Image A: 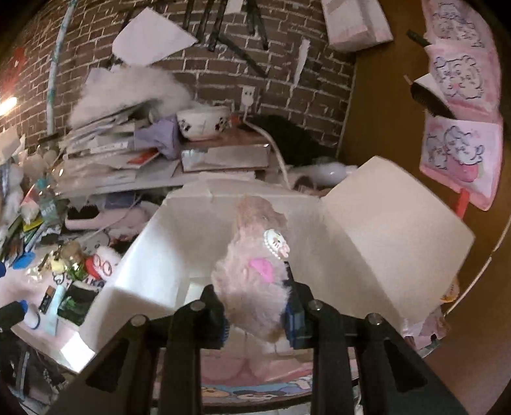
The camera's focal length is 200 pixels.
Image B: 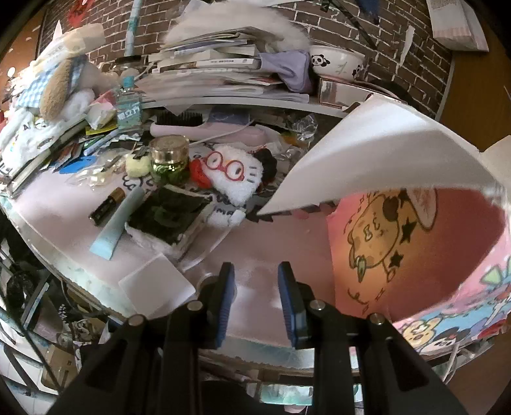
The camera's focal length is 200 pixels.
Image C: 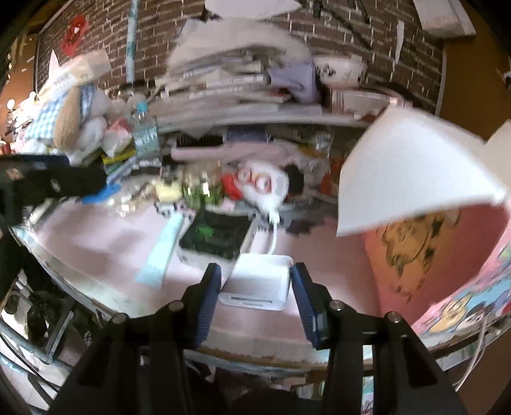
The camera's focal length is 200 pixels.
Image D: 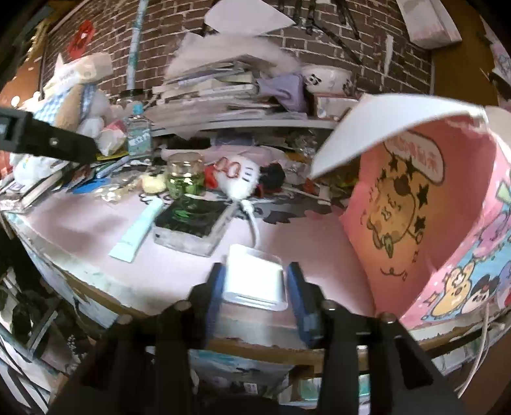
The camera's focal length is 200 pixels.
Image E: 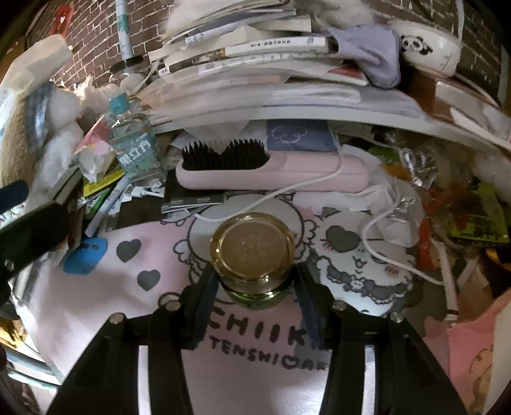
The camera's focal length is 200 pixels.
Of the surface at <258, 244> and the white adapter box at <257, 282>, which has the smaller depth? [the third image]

white adapter box at <257, 282>

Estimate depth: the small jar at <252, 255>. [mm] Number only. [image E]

93

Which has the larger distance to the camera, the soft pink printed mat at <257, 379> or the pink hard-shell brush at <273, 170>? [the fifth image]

pink hard-shell brush

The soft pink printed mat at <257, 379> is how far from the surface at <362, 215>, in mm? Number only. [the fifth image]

156

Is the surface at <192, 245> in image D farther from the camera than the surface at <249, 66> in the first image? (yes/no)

No.

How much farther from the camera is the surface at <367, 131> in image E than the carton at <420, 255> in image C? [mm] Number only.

130

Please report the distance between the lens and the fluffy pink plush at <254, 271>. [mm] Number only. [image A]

86

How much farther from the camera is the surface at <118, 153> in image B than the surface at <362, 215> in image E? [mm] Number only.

65

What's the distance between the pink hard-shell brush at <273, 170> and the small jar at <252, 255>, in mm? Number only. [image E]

98

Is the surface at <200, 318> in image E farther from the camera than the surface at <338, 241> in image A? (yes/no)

No.

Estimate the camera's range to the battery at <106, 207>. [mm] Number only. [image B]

153

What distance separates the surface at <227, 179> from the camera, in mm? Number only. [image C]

224

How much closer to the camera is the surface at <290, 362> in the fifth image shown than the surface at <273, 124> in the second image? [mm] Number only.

282

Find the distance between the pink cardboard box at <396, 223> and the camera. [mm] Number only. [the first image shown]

113

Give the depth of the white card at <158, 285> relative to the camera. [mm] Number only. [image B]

113

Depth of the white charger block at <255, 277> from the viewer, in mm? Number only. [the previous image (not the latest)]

121

